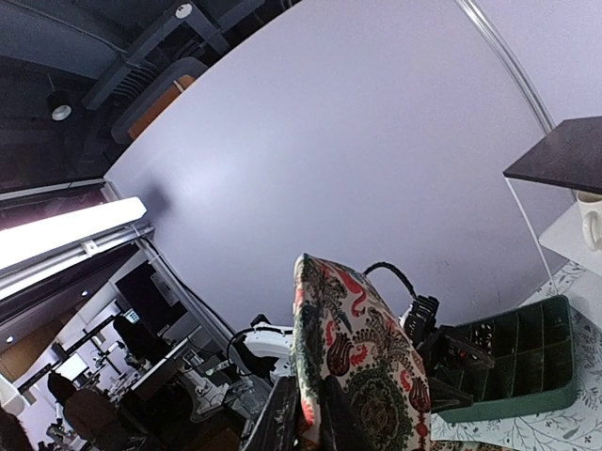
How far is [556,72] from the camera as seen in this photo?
1.641ft

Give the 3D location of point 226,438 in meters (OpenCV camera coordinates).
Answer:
(-0.462, 1.302, 1.606)

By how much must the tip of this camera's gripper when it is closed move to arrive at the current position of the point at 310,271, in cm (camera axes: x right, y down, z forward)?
(0.2, -3.3, 3.5)

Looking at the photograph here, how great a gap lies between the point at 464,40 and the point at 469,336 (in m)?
0.709

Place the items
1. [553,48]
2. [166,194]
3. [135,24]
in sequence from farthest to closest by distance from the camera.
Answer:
[135,24], [166,194], [553,48]

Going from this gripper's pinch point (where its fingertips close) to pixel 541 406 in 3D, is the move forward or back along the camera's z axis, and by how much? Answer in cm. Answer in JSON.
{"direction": "forward", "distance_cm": 29.0}

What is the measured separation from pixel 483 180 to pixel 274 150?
0.512 metres

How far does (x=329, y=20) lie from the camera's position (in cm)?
64.9

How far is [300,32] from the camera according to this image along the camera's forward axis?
662mm

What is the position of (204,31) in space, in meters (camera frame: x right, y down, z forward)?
(-0.849, -1.664, 2.353)

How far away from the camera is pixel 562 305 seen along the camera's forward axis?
0.486 metres

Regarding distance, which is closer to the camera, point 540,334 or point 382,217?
point 540,334

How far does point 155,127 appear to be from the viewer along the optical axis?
0.737m

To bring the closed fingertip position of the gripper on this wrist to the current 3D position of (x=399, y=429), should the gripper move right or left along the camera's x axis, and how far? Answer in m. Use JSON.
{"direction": "right", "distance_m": 0.039}

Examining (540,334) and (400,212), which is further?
(400,212)

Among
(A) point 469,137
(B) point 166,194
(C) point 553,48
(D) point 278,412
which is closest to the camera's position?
(D) point 278,412

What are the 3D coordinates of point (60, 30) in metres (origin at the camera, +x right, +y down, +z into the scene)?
(-1.595, -1.272, 1.425)

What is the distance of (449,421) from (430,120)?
66.6 cm

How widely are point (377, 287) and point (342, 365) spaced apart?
2.214 ft

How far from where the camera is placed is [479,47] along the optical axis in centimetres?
63.1

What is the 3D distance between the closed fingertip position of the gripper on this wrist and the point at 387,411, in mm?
46

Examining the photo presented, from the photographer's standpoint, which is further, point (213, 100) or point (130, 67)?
point (130, 67)

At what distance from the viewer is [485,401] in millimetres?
440

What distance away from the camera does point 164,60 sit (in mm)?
2533

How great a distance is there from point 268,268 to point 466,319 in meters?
0.549

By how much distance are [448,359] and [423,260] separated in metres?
0.396

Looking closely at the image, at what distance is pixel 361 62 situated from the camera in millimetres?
665
